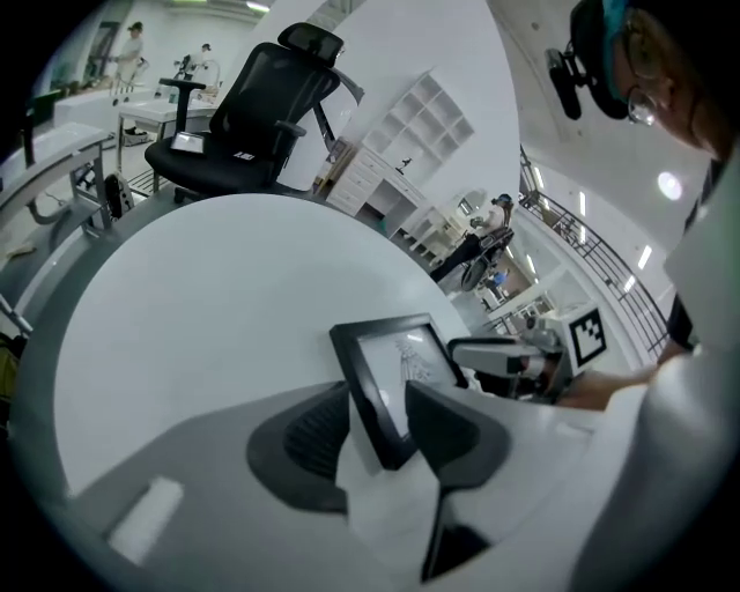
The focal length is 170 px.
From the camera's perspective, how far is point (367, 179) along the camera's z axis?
1.712m

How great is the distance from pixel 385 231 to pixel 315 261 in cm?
244.7

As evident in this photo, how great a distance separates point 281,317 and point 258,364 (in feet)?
0.125

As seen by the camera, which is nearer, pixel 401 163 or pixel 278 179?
pixel 278 179

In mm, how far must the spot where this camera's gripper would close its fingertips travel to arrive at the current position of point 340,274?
116

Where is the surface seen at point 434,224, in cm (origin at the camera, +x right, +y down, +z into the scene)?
(90.4, -104.2, 247.8)

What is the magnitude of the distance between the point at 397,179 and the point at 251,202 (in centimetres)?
203.4

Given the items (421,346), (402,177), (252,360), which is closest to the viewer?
(252,360)

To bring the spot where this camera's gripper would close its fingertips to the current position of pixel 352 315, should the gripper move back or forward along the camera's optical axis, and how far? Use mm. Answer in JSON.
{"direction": "forward", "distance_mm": 55}

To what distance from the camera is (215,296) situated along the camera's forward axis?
0.304ft

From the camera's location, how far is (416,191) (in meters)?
1.891

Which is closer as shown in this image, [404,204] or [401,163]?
[401,163]

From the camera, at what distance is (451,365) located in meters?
0.200

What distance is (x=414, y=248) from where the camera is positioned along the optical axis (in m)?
2.826

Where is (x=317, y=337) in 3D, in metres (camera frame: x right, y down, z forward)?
(-0.045, 0.034, 0.129)

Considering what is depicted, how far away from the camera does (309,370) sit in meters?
0.110

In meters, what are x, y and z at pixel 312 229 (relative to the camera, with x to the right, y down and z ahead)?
(-0.077, -0.079, 0.201)

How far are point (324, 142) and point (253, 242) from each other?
4.059 feet

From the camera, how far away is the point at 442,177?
2180mm

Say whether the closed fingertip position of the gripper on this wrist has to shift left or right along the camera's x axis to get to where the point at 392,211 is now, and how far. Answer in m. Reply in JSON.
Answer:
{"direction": "right", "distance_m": 0.257}

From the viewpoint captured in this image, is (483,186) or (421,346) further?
(483,186)

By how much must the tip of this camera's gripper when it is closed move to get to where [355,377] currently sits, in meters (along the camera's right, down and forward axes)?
(-0.022, 0.009, 0.009)

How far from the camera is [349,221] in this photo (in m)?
0.277

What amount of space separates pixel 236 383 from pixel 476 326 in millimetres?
3392

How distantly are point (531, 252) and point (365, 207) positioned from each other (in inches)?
222.88

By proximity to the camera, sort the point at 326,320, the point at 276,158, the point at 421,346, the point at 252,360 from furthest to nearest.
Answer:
the point at 276,158
the point at 421,346
the point at 326,320
the point at 252,360

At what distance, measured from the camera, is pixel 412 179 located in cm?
210.6
